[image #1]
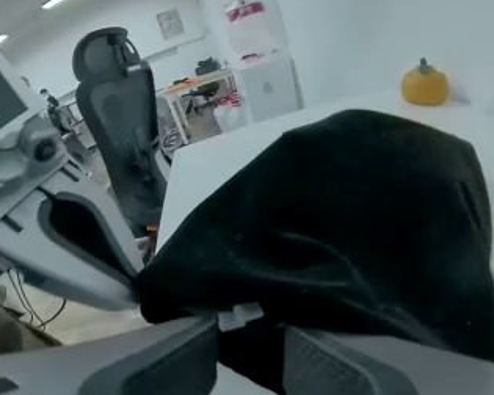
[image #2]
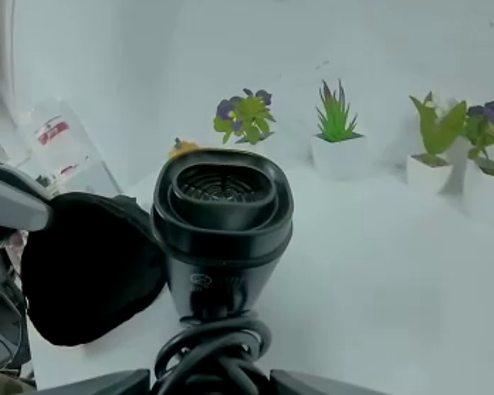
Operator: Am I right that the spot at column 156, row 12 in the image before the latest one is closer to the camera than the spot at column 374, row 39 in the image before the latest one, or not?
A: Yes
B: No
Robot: B: No
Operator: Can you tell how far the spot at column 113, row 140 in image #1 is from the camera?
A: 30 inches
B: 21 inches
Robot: A: 30 inches
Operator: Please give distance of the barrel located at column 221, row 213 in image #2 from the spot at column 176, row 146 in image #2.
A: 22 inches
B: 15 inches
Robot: A: 22 inches
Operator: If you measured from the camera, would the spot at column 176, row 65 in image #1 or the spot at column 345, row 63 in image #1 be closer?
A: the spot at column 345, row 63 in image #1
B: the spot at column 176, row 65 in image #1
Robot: A: the spot at column 345, row 63 in image #1
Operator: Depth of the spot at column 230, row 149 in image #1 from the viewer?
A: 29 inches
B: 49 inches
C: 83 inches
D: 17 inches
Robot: D: 17 inches
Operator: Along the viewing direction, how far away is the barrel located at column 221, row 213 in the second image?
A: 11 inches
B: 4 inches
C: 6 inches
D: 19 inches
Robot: B: 4 inches
